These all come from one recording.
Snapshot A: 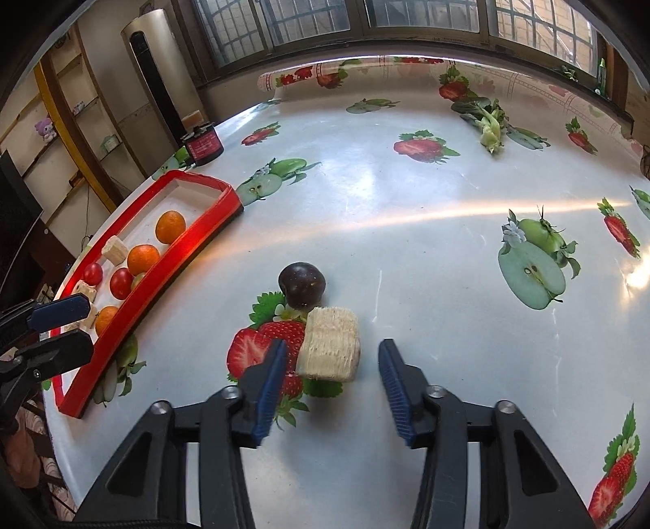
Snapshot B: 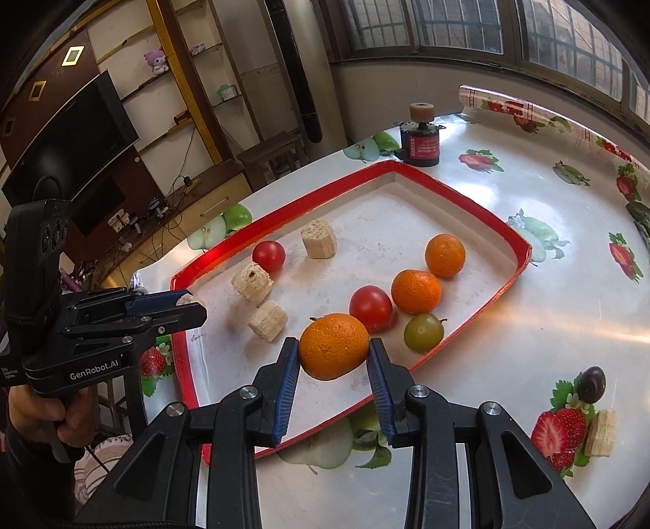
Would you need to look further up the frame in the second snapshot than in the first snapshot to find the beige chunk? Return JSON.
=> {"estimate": "yes"}
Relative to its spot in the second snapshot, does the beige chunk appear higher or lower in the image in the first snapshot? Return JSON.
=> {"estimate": "lower"}
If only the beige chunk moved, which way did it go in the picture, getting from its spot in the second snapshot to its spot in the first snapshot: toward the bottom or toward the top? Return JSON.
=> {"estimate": "toward the bottom"}
